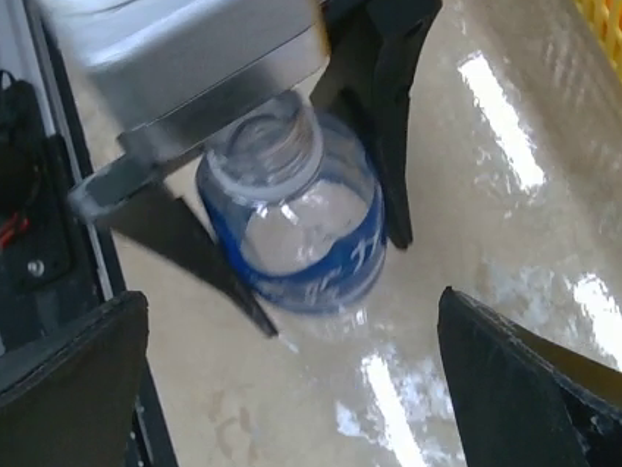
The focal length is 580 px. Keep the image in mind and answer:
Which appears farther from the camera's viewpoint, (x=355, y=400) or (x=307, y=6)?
(x=355, y=400)

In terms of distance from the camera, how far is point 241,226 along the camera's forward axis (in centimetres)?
17.4

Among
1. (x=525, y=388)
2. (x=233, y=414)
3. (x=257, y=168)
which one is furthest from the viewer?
(x=233, y=414)

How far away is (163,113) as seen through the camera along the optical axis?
9.7 cm

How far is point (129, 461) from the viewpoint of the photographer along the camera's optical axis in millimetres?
447

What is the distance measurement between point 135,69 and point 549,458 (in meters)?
0.08

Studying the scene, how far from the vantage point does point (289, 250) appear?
17.7 centimetres

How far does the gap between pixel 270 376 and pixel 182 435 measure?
0.288ft

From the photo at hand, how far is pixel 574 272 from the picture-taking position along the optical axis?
0.36 metres

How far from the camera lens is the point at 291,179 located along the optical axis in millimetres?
158

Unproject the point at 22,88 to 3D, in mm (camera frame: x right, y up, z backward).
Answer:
(-272, 136, -533)

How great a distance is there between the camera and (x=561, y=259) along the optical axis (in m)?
0.36

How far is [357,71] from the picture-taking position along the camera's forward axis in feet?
0.61

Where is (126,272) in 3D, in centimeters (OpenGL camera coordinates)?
(-15.4, -3.2, -47.9)

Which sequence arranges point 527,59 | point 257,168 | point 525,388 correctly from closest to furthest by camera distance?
point 525,388, point 257,168, point 527,59

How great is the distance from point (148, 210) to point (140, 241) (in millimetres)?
16

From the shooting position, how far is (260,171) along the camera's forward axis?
0.15m

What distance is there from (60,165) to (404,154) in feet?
1.28

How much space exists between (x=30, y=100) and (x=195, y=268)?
0.42 meters

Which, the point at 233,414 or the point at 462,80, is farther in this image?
the point at 233,414

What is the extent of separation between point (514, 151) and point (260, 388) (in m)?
0.24

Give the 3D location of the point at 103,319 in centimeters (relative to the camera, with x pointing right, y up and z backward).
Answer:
(-4.3, -1.8, -11.9)

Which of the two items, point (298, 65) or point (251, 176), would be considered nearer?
point (298, 65)
